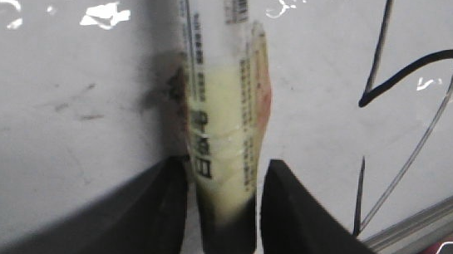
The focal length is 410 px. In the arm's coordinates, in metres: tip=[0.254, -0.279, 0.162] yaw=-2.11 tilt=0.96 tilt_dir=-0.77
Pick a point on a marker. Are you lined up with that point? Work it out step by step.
Marker: at (228, 93)
Where the gripper would land, going straight down: (222, 189)
Error right in the image ≈ -0.011 m
Error up in the image ≈ 0.012 m
Image right, in the arm's axes = (cos(yaw), sin(yaw)) = (cos(-2.11), sin(-2.11)) = (-0.513, -0.858)
Image up, in the arm's axes = (-sin(yaw), cos(yaw)) = (0.858, -0.513)
Move = error right × image right + error up × image up = -0.011 × (-0.513, -0.858) + 0.012 × (0.858, -0.513) = (0.016, 0.003) m
Goal = tip + move = (0.254, -0.279) + (0.016, 0.003) = (0.270, -0.276) m
Distance to move = √(0.016² + 0.003²) = 0.016 m
Lined up (within 0.02 m)? 0.016 < 0.02, so yes
